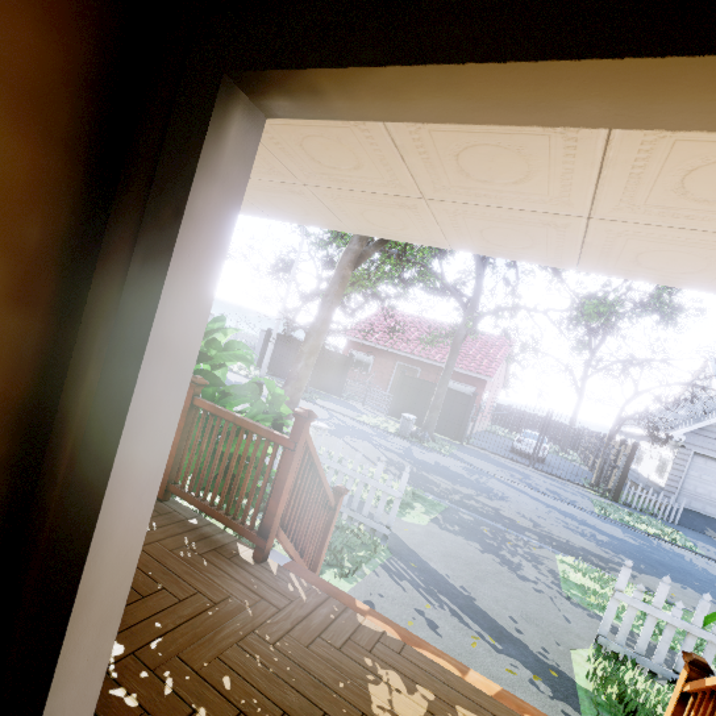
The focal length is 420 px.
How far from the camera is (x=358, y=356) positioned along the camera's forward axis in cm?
2973

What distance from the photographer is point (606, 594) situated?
7018 mm

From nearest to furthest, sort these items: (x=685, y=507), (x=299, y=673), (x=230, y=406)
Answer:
(x=299, y=673) < (x=230, y=406) < (x=685, y=507)

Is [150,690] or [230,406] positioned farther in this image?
[230,406]

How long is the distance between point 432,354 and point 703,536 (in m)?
15.4

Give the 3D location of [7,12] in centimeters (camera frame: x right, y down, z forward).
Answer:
(-62, -61, 74)

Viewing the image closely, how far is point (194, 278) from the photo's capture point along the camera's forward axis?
94 cm

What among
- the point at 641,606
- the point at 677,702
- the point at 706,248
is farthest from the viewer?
the point at 641,606

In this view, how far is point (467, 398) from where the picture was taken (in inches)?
828

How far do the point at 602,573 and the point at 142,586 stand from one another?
9.40 m

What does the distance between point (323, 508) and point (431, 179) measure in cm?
281

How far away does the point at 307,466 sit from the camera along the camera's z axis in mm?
3256

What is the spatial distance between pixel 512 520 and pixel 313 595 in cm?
894

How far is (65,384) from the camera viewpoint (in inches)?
38.9

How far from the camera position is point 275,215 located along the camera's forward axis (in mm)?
4455

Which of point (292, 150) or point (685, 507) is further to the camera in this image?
point (685, 507)

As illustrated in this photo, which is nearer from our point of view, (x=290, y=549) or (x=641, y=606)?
(x=290, y=549)

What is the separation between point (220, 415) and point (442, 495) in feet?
28.3

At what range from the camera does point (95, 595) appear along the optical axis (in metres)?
0.92

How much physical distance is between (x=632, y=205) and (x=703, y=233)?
43cm

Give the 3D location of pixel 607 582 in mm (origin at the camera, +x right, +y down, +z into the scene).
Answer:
(4601, 4185, 7882)

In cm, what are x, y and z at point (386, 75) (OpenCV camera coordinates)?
(5, -48, 75)

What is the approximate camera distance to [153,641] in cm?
195
